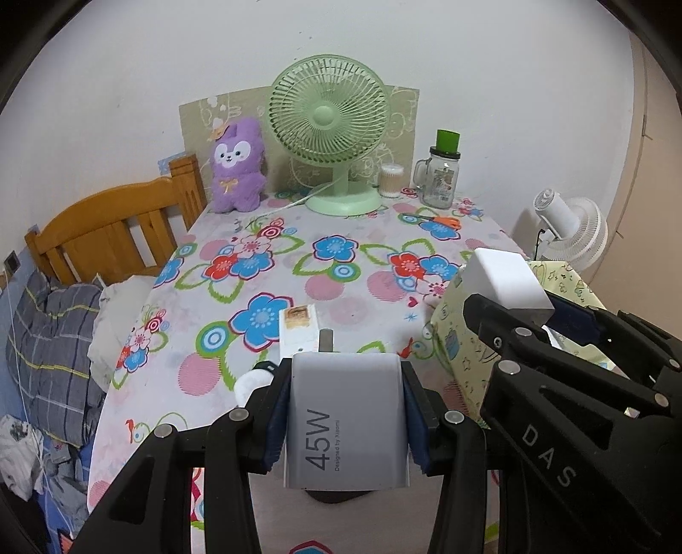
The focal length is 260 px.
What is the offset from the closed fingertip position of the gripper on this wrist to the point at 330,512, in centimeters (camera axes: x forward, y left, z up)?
(3.1, 1.1, -14.1)

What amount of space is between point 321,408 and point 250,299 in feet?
0.921

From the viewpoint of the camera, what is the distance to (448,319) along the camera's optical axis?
0.842 feet

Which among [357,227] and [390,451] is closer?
[390,451]

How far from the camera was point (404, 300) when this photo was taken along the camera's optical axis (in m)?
0.342

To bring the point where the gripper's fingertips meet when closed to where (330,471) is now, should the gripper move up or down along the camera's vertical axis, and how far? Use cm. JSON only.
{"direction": "down", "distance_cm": 2.4}

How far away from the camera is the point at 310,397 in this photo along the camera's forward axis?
92 mm

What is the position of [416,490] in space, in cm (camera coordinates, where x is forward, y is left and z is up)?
(17.3, -6.2, -16.4)

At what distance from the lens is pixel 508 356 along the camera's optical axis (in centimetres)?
7.7

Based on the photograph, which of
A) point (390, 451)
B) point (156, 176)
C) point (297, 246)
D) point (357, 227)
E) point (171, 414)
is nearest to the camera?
point (390, 451)

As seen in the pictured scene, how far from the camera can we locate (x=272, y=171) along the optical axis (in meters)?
0.593

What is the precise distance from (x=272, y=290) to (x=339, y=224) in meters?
0.209

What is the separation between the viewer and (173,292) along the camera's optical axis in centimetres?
34.9

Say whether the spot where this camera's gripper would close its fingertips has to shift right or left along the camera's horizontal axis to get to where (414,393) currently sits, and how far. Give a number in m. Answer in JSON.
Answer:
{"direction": "right", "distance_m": 0.026}

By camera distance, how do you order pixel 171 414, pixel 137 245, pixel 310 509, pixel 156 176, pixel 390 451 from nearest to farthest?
pixel 390 451 → pixel 310 509 → pixel 171 414 → pixel 156 176 → pixel 137 245

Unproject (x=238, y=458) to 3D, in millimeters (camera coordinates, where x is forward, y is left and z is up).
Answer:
(58, 29, -44)

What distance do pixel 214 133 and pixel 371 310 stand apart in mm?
562

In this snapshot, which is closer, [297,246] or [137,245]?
[297,246]

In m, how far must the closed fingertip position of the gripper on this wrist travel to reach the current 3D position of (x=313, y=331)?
0.144

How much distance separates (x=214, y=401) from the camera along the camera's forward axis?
232mm

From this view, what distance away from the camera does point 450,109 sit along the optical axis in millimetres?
509

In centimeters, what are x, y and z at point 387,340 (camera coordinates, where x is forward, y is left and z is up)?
(29.4, -5.0, -4.8)

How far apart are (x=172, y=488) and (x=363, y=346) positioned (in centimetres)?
25.3

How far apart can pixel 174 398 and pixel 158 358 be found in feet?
0.229

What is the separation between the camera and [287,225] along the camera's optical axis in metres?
0.489

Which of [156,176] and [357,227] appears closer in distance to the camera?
[357,227]

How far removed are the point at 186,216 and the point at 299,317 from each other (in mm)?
534
